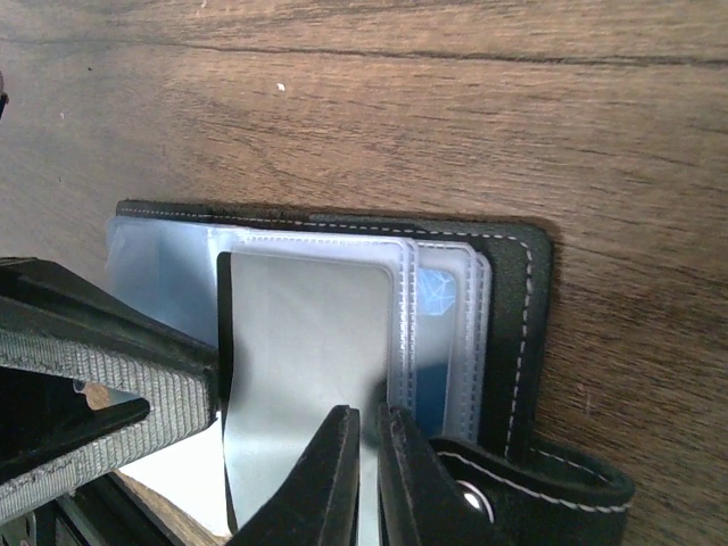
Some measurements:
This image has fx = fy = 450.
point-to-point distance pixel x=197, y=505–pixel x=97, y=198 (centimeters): 12.8
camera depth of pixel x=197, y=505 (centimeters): 15.2
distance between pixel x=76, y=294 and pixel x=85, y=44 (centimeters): 11.3
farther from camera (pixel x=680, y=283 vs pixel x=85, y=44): pixel x=85, y=44
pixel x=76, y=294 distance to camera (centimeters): 12.9
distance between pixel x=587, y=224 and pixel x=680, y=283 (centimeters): 1.7
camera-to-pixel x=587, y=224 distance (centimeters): 7.9
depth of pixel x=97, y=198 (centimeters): 18.4
